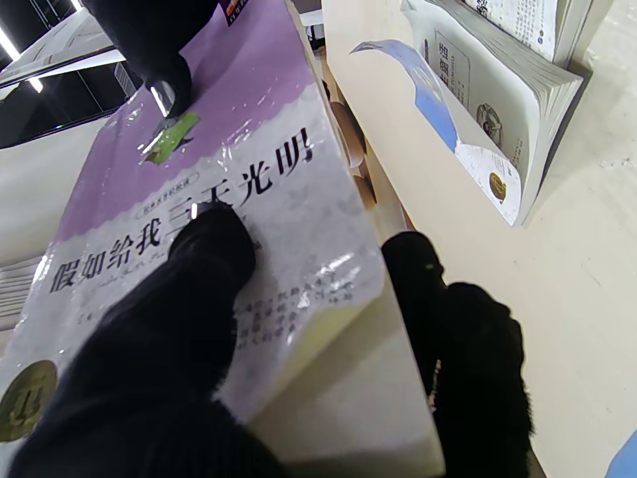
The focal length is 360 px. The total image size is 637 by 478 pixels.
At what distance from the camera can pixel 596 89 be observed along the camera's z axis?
9.25 inches

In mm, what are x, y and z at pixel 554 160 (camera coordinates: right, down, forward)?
(170, -57, 284)

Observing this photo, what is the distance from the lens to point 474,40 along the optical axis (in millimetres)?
288

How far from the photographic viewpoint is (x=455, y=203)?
0.470 meters

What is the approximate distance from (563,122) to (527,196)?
0.213ft

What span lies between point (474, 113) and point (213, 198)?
0.284 metres

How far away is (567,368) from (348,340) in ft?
1.123

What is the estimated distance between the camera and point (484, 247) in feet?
1.396

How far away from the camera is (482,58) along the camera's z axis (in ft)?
0.942

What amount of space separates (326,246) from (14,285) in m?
0.828

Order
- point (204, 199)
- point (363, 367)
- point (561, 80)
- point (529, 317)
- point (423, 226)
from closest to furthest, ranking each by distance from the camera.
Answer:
point (363, 367) → point (204, 199) → point (561, 80) → point (529, 317) → point (423, 226)

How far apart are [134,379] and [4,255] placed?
94.5 centimetres

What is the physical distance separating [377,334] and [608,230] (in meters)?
0.248

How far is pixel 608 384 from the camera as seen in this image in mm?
293

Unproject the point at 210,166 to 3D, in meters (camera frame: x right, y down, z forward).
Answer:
(-0.045, -0.030, 0.146)

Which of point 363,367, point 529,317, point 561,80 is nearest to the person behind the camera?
point 363,367

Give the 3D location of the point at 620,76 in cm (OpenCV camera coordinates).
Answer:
(16.5, -8.9, 21.9)

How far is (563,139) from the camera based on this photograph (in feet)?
0.888

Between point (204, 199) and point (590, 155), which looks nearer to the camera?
point (204, 199)

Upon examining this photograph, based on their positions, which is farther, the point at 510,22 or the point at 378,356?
the point at 510,22

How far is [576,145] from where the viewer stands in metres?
0.261

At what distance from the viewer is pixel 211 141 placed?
15.5cm

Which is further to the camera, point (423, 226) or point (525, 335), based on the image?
point (423, 226)
